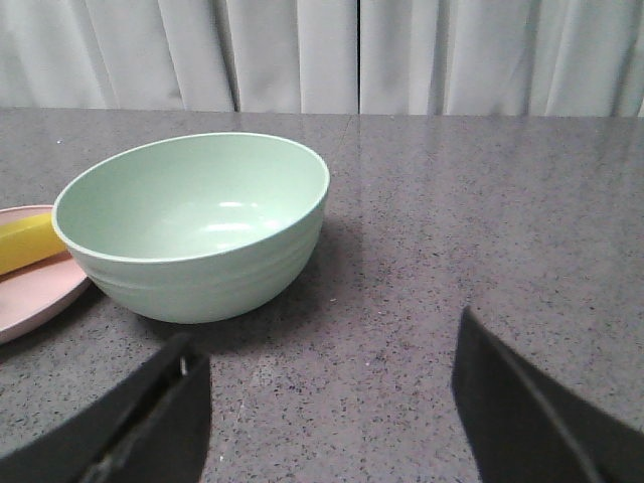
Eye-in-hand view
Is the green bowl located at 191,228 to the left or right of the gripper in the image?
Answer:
left
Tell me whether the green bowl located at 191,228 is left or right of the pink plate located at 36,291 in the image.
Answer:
right
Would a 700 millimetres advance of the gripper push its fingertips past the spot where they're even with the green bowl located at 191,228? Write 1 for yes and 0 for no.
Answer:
1
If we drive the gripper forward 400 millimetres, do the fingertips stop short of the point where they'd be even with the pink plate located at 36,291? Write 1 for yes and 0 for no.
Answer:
0
